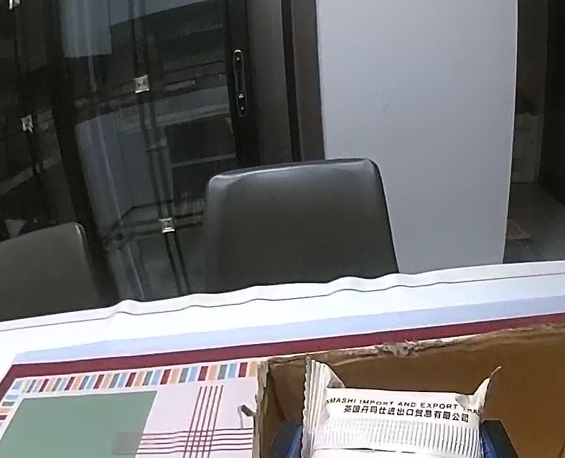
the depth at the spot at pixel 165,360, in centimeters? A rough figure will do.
53 cm
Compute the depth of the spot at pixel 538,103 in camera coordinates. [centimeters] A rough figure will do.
307 cm
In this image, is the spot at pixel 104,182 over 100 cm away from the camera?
Yep
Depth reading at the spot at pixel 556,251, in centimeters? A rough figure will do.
212 cm
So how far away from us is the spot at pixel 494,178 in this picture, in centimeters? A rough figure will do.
130 cm
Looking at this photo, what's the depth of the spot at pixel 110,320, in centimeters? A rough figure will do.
65 cm
